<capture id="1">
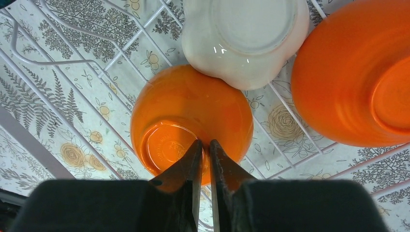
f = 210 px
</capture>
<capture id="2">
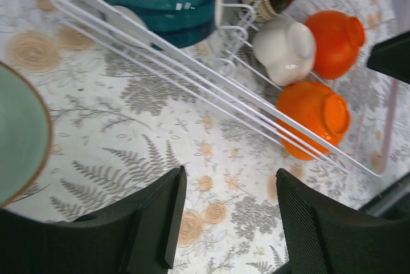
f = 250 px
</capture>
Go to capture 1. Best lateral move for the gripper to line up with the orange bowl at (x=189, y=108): left.
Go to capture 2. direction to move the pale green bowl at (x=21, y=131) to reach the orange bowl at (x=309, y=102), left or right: right
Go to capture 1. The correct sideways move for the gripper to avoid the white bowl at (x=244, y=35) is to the left.
